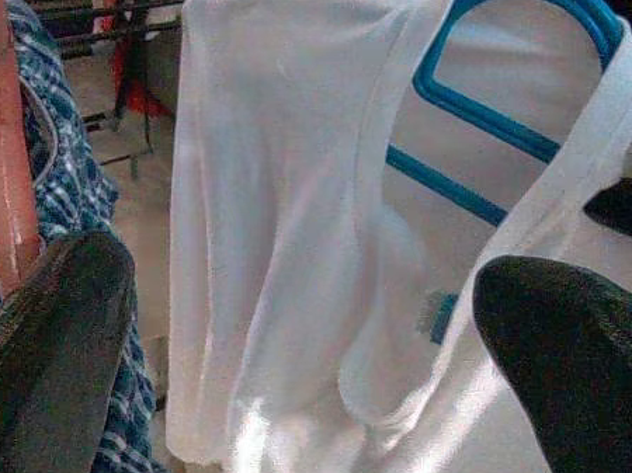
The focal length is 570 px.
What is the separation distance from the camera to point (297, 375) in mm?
366

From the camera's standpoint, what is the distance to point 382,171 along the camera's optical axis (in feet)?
0.981

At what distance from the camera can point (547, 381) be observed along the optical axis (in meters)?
0.087

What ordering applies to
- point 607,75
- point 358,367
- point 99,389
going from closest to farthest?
point 99,389 < point 607,75 < point 358,367

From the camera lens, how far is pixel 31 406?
0.201ft

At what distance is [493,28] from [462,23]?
14mm

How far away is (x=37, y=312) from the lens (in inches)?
2.74

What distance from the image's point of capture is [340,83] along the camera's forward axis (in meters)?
0.289

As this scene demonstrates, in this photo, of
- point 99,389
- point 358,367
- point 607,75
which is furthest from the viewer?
point 358,367

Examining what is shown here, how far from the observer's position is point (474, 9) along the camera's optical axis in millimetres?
259

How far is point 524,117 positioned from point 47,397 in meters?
0.245

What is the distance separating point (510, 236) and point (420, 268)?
7.9 cm

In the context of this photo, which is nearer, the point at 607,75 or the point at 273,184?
the point at 607,75

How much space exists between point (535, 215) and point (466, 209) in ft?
0.188

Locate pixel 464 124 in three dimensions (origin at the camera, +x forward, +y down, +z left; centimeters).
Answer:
(28.1, -5.4, -7.1)

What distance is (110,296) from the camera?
0.088 m

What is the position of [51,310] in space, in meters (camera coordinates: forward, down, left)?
(0.071, 0.010, 0.034)

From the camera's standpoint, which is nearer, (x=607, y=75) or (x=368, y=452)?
(x=607, y=75)

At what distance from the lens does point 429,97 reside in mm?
274

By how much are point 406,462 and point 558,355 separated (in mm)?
240

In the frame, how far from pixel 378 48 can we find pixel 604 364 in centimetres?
22.3

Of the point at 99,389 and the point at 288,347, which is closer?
the point at 99,389

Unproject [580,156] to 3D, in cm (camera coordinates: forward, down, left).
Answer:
(23.4, -3.2, -10.5)
